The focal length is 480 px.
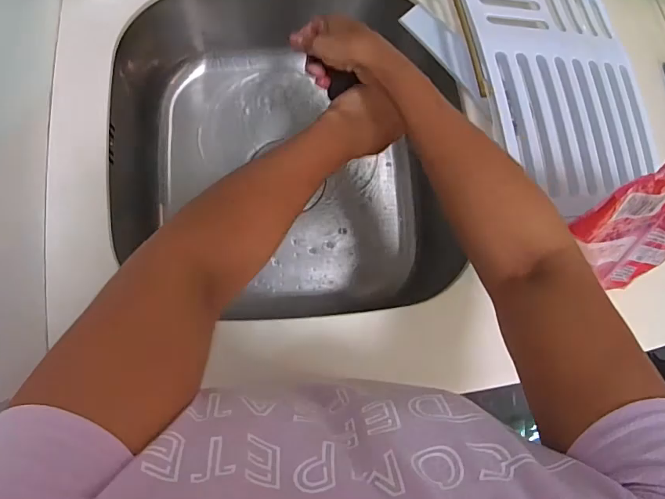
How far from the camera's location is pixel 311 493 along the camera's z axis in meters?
0.193

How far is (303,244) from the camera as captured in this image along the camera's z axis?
667 mm

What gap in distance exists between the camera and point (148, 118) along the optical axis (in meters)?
0.604

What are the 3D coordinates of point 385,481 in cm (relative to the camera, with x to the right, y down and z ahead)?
(2.8, 10.5, 20.1)

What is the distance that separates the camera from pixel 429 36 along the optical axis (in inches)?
19.62

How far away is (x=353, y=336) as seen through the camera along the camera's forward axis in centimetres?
45.1

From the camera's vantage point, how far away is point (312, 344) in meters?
0.444

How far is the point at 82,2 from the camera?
0.450 m

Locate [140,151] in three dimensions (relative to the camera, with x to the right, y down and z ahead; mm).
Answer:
(-257, -135, 606)

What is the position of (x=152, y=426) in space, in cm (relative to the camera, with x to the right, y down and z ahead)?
(-8.3, 8.5, 20.7)

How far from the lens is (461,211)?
34.7cm

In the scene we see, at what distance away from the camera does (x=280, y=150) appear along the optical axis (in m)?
0.375
